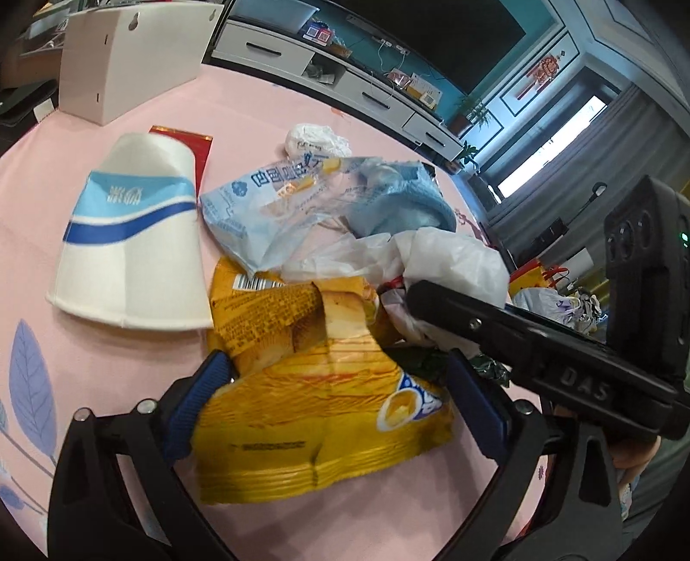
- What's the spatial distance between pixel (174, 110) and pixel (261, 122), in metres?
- Somewhere around 0.122 metres.
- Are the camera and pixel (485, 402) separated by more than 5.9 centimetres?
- yes
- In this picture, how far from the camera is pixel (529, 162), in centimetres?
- 209.1 centimetres, roughly.
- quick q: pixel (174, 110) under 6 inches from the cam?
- no
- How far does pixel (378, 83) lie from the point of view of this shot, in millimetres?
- Maybe 1411 millimetres.
